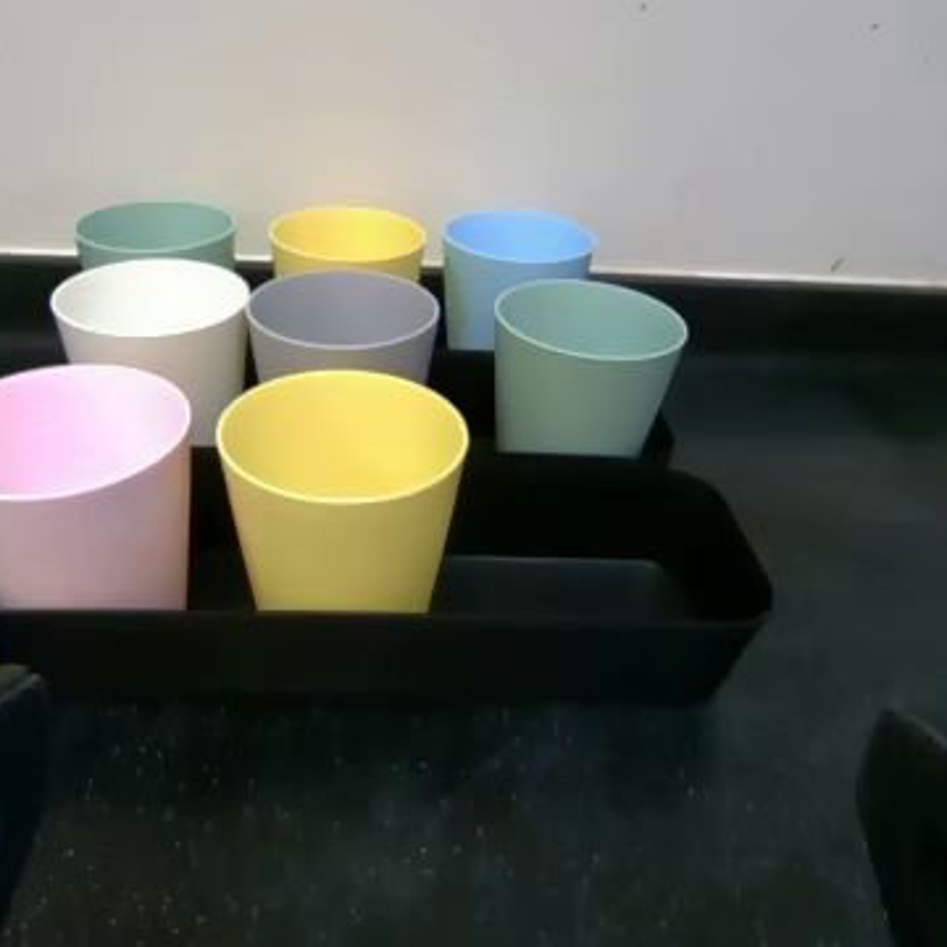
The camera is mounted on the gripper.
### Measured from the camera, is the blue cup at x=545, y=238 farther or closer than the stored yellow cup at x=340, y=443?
farther

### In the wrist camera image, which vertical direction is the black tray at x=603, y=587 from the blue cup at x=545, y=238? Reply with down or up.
down

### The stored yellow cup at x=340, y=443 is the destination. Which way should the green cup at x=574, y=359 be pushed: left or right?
left

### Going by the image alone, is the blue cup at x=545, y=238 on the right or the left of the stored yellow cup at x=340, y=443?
right

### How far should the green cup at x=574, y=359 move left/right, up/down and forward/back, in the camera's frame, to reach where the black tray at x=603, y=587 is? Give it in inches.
right 0.6, down 3.4, forward 1.0

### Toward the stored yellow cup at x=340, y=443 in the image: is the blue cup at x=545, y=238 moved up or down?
down

